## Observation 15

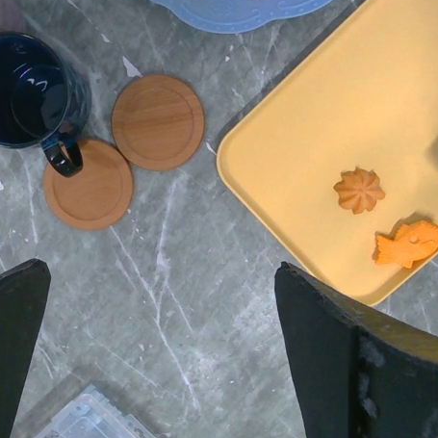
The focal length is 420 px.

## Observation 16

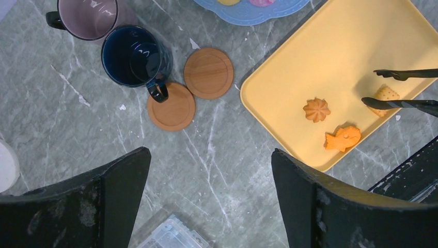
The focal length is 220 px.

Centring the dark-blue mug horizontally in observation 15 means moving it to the right.
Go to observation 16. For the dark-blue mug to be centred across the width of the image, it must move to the right.
